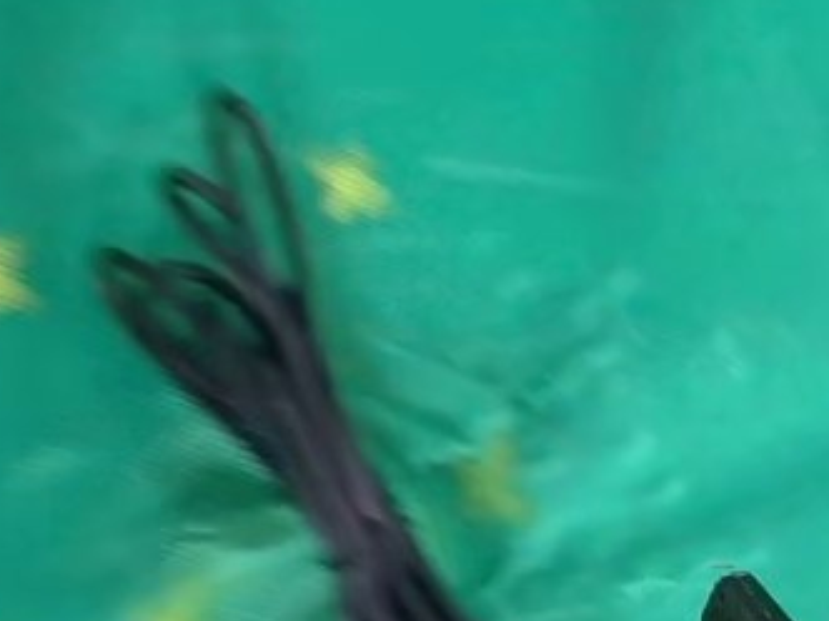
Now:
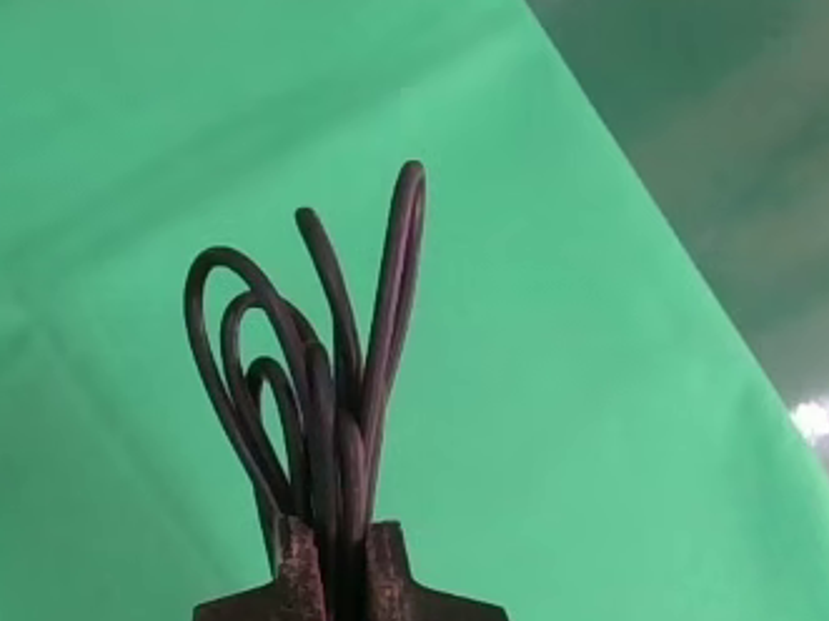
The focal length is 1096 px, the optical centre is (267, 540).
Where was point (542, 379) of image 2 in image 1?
out of view
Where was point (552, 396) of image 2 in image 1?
out of view
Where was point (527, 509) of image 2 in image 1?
out of view
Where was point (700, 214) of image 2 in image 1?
out of view
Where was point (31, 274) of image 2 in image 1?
out of view
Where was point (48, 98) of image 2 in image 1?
out of view
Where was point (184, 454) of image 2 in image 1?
out of view
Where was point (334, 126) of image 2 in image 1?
out of view
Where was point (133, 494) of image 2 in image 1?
out of view
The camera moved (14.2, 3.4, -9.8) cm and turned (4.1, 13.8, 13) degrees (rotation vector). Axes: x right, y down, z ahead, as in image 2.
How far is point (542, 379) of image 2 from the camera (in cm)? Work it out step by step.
Match in image 1: out of view, so can't triangulate
Estimated depth ≈ 42.8 cm
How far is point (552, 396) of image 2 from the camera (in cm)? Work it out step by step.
Match in image 1: out of view, so can't triangulate
Estimated depth ≈ 42.8 cm
